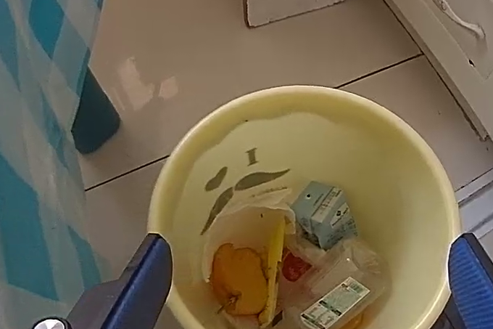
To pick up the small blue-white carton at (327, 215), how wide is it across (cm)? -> 5.4
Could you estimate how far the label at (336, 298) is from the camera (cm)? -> 40.3
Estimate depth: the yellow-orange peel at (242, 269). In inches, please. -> 17.7
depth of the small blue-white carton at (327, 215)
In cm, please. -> 43.2
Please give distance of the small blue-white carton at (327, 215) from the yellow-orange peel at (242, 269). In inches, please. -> 4.3
